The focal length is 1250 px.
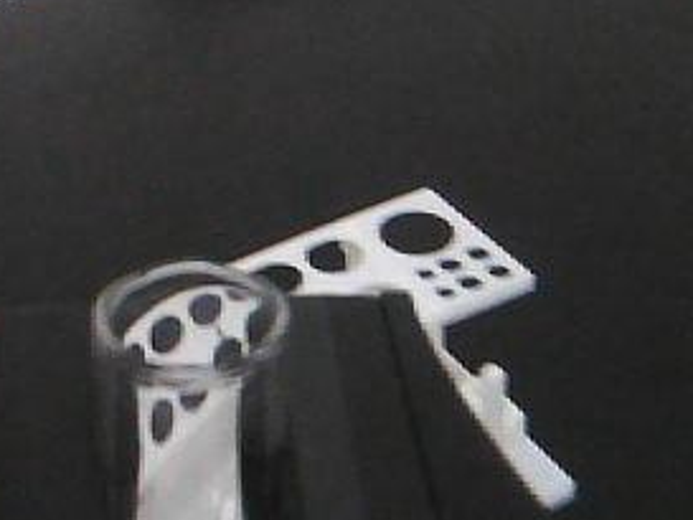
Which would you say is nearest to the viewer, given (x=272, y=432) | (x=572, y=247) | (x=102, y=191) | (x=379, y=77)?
(x=272, y=432)

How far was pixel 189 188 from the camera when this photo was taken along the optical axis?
27.73 inches

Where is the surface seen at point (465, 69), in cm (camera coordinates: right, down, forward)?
(7.5, -11.9, 79.0)

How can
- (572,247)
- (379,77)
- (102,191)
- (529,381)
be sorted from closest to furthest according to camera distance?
(529,381) → (572,247) → (102,191) → (379,77)

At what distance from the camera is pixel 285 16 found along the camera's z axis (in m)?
0.85

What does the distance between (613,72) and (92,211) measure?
32.6 cm

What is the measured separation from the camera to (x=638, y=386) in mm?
578

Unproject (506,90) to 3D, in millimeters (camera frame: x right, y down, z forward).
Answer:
(97, -103, 770)

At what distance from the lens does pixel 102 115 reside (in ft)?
2.52

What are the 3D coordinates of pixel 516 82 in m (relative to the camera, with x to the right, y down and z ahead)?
(0.103, -0.108, 0.774)

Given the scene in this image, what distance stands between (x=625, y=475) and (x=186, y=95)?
14.51 inches

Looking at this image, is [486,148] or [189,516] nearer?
[189,516]

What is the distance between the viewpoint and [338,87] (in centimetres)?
78.1

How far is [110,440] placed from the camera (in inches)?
3.98

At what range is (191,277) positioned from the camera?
11.3 centimetres

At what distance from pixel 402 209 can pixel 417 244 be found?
25mm

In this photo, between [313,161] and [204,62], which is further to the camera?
[204,62]

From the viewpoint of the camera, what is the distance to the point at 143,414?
105mm

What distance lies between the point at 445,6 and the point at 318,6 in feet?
0.28

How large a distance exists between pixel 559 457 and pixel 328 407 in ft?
1.49

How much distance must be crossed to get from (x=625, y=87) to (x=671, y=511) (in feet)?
1.03

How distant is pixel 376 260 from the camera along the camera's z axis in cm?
51.4

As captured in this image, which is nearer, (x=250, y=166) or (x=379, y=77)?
(x=250, y=166)
